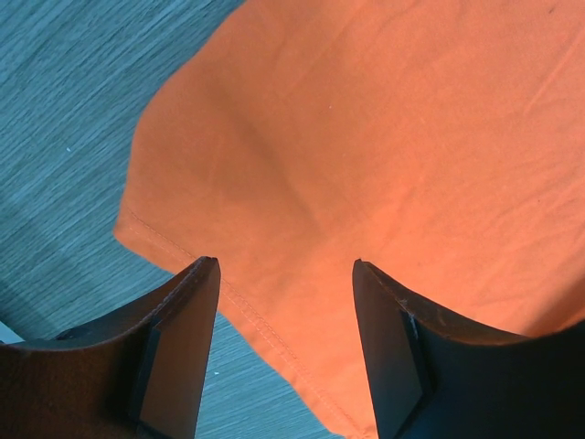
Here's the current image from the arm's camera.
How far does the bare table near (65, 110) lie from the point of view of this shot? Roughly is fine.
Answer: 17 cm
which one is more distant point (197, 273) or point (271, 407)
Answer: point (271, 407)
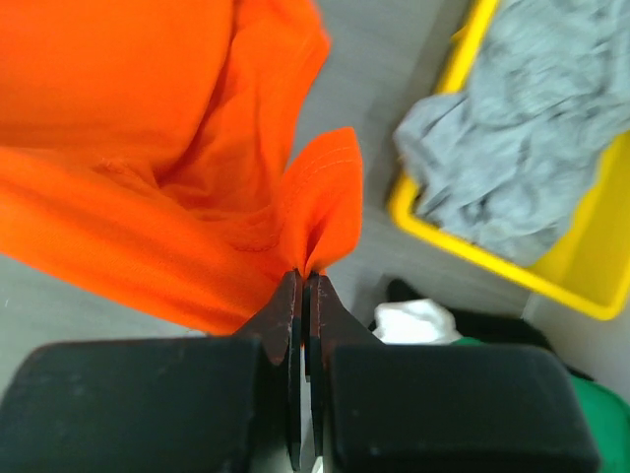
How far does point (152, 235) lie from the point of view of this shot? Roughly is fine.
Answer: 18 cm
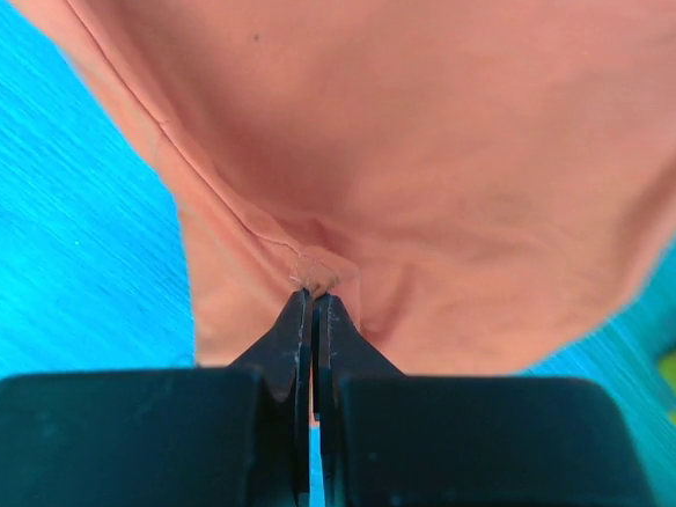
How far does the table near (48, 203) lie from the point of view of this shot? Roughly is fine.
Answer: 21 cm
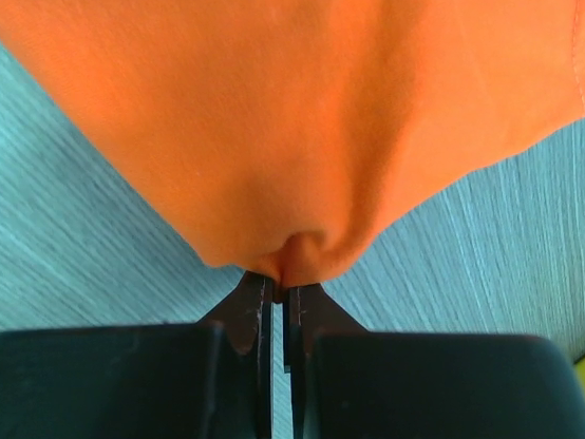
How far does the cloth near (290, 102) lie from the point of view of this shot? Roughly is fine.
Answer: 12 cm
